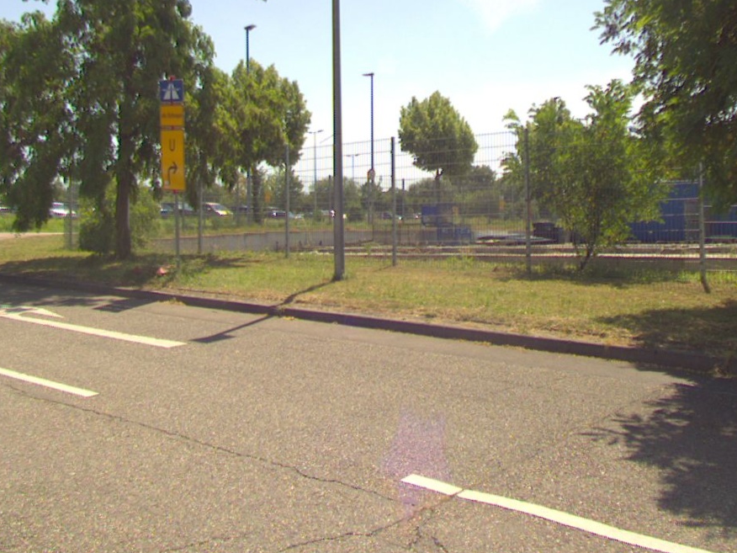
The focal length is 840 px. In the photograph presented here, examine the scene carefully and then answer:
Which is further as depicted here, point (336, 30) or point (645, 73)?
point (336, 30)

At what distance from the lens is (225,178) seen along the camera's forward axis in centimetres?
1619

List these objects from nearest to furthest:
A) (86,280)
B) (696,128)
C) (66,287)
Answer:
1. (696,128)
2. (66,287)
3. (86,280)

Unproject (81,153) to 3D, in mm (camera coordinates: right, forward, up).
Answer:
(-5016, 14458, 2087)

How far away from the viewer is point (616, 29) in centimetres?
978

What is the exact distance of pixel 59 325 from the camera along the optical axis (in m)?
10.4

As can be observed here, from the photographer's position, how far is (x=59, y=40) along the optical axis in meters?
15.4

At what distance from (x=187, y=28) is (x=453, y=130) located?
33.2 meters

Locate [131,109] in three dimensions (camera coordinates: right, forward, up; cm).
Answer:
(-390, 1356, 266)

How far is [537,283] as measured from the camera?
12422 millimetres

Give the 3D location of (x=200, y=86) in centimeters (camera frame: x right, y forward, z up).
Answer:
(-296, 1447, 325)

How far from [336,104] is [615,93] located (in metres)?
4.57

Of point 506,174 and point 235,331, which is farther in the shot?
point 506,174

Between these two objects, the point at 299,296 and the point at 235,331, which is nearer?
the point at 235,331

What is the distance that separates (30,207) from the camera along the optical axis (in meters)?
13.9

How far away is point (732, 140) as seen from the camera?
7023mm

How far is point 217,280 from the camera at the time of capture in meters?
14.1

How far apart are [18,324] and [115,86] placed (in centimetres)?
460

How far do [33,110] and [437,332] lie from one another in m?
9.23

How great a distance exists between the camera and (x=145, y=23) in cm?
1443

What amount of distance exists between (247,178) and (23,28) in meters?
5.56

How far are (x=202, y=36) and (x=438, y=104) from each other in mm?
32808

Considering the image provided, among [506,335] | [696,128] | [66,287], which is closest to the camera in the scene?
[696,128]
